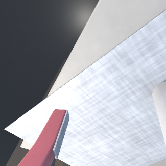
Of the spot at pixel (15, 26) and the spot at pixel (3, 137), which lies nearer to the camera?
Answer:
spot at pixel (15, 26)
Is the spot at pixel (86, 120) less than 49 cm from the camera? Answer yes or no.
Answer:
yes
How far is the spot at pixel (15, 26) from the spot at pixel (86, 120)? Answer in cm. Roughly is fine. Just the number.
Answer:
104
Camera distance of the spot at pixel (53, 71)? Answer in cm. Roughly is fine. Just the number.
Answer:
126
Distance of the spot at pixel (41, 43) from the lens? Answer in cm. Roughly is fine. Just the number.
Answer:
114
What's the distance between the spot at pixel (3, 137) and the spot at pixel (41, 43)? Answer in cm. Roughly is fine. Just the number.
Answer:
127
